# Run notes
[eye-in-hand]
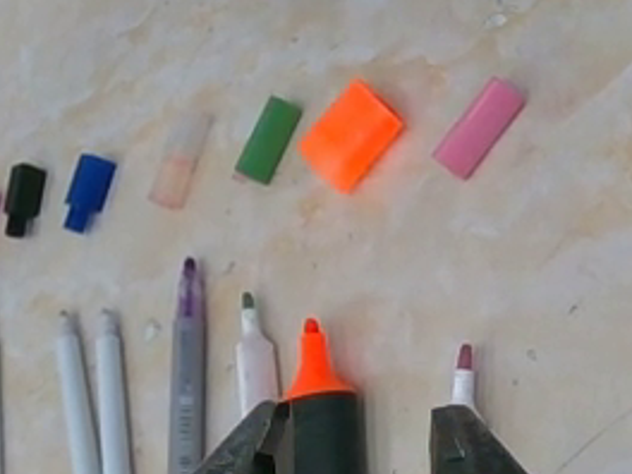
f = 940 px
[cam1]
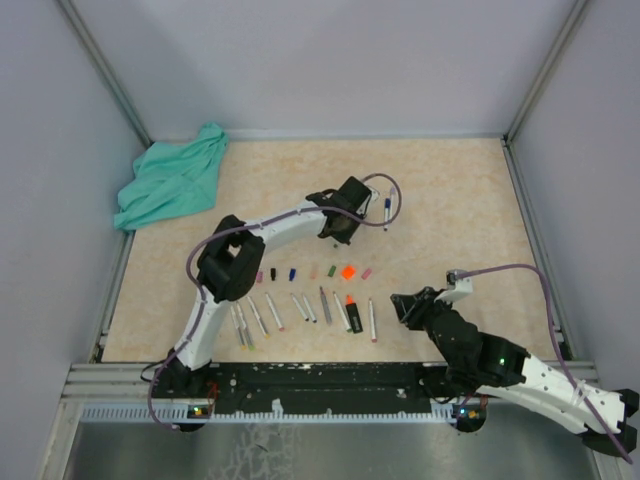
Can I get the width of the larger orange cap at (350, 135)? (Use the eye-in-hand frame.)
3.3 cm
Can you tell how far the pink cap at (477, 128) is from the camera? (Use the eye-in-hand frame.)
28.1 cm
